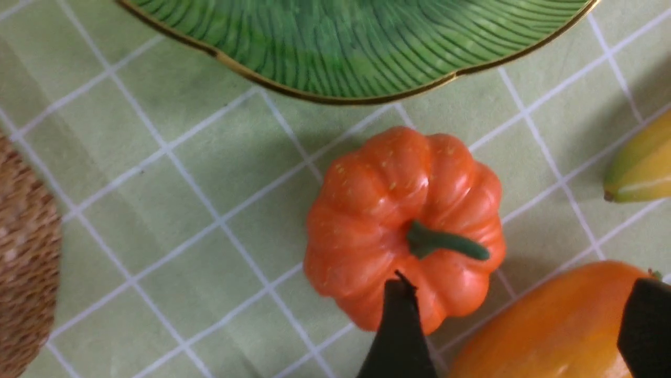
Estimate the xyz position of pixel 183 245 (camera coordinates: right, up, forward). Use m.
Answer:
(-0.073, -0.024, 0.224)

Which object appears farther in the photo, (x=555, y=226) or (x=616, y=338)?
(x=555, y=226)

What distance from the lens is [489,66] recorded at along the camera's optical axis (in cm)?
19.5

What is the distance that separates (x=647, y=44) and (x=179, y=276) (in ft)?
0.856

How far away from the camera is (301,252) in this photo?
0.760 ft

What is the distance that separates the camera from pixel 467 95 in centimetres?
23.3

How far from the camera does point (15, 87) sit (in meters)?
0.206

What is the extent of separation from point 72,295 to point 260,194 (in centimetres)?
9.8

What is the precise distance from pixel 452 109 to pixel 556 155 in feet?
0.199

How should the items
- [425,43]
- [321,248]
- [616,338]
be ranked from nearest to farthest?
[616,338], [321,248], [425,43]

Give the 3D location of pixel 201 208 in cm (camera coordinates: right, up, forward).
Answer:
(-6.4, -0.6, 22.2)

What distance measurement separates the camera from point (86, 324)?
22.2 centimetres

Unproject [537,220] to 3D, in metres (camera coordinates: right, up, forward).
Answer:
(0.103, -0.013, 0.247)

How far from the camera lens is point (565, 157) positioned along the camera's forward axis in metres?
0.244

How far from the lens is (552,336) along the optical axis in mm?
190

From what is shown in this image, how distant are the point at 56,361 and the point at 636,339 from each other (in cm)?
23.3

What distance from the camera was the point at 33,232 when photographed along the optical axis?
19.3 cm

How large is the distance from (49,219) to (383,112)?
0.157 m

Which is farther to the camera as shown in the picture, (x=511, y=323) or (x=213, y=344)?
(x=213, y=344)

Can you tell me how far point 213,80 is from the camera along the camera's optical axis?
215mm

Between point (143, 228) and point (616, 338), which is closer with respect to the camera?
point (616, 338)

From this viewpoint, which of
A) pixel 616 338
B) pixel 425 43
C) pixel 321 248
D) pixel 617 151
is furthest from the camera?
pixel 617 151

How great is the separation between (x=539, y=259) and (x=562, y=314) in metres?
0.060
